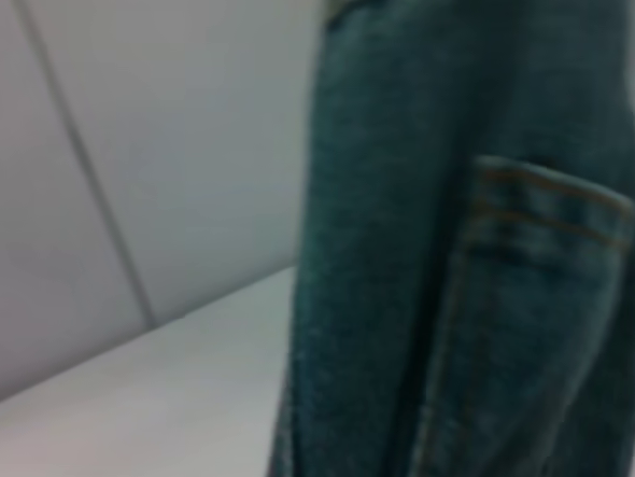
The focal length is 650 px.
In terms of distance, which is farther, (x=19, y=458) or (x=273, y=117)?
(x=273, y=117)

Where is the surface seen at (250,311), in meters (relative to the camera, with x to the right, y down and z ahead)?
(-0.076, 0.083, 0.737)

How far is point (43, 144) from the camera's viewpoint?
25.81 inches

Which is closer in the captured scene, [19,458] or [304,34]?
[19,458]

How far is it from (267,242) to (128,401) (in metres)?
0.304

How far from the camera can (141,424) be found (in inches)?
20.87

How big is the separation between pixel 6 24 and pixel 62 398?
1.169 ft

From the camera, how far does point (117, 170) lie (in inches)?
27.70

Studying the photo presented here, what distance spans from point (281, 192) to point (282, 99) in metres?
0.115

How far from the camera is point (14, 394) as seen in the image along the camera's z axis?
67.7 centimetres

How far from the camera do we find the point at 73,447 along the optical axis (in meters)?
0.524

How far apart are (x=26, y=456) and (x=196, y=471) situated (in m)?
0.179

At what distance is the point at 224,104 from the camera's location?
29.96 inches

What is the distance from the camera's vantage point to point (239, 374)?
575mm

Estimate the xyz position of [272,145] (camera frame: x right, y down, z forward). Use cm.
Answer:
(-5.5, -11.5, 80.8)

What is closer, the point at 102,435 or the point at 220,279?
the point at 102,435

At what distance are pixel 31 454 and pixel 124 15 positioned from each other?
1.409 ft

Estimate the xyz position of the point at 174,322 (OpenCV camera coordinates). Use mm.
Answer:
(-166, 98, 766)

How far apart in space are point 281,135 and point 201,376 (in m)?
0.340

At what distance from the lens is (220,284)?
2.642 ft

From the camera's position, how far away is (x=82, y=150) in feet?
2.224
